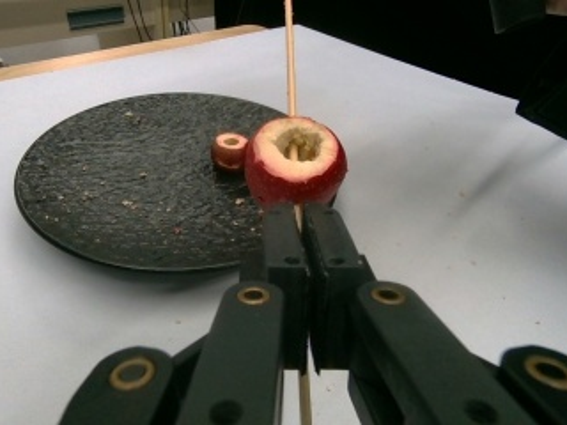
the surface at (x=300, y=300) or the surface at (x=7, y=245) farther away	the surface at (x=7, y=245)
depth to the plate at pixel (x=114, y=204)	23.1 centimeters
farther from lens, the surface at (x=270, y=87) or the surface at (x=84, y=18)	the surface at (x=84, y=18)
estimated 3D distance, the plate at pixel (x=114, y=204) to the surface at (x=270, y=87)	25.0 centimeters
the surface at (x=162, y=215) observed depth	23.1 centimeters
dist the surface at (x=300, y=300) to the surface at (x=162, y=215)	17.1 centimeters
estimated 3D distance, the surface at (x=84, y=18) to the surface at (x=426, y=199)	141.0 centimeters
